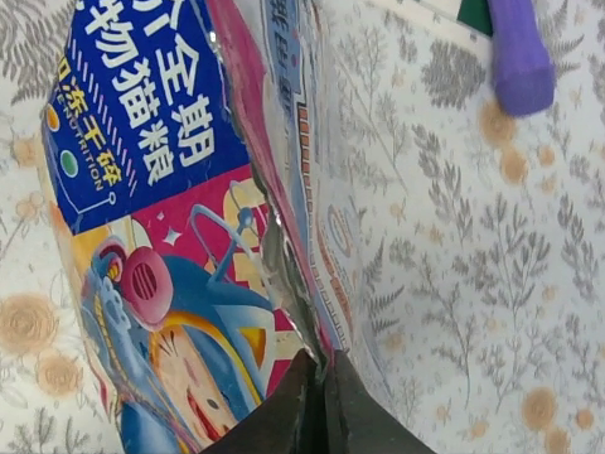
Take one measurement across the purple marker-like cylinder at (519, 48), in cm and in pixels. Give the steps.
Actual span ~ 4.1 cm
Opposite edges: (494, 51), (545, 46)
Span in pixels = sqrt((545 - 494)**2 + (51 - 46)**2) = 51 px
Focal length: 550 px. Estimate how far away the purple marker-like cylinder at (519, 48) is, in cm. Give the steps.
Depth = focal length * actual span / span in pixels = 550 * 4.1 / 51 = 44.2 cm
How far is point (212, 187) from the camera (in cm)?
15.9
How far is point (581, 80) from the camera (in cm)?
50.9
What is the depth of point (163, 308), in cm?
18.3
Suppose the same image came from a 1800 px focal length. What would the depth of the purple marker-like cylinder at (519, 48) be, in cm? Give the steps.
Depth = focal length * actual span / span in pixels = 1800 * 4.1 / 51 = 144.7 cm
